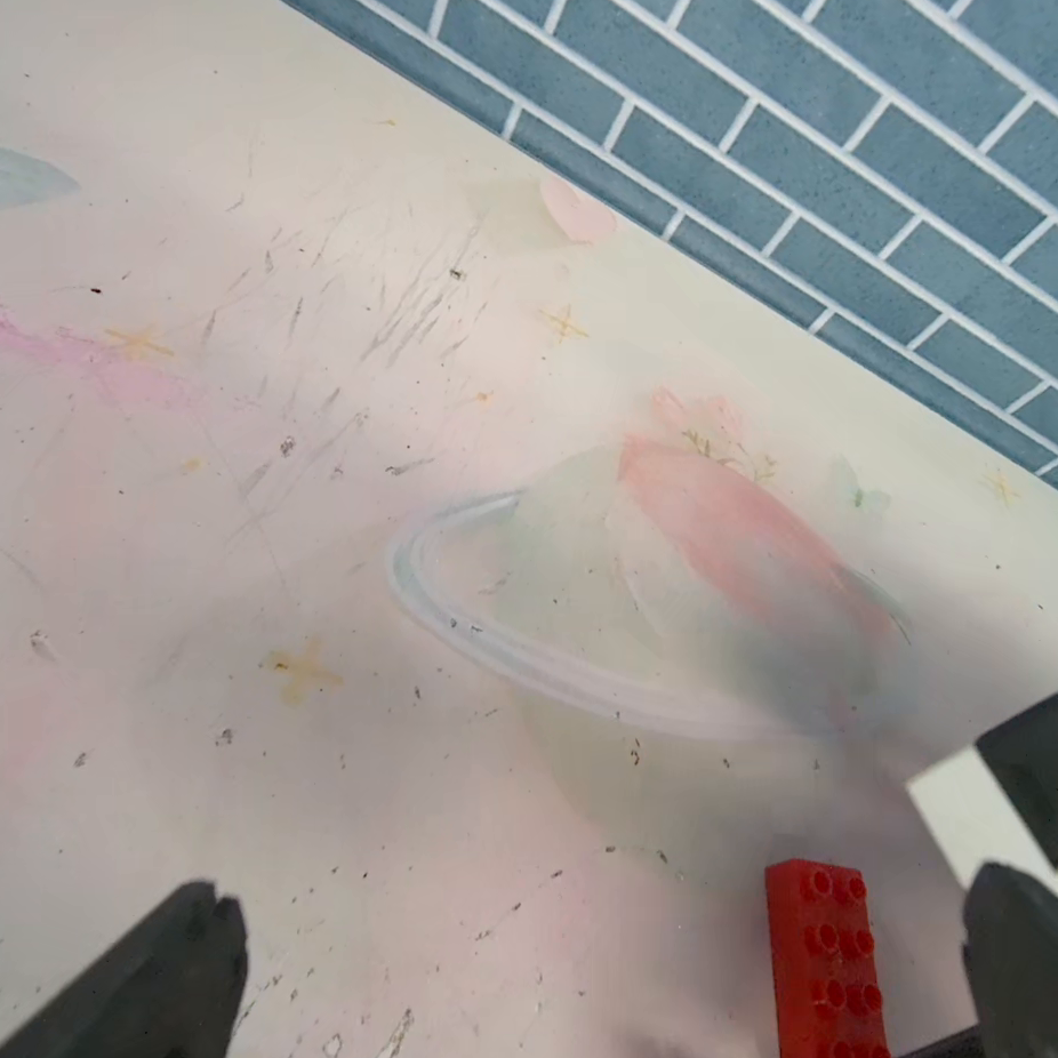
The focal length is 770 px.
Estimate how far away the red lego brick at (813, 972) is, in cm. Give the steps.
Real size ≈ 3.5 cm
Edge pixels: (774, 976), (874, 968)
Apparent size = √((874 − 774)² + (976 − 968)²) = 100 px
Distance = focal length × real size ÷ apparent size = 770 × 3.5 ÷ 100 = 26.9 cm
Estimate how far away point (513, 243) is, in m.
0.418
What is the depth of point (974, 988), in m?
0.091
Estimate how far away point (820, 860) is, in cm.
30.7
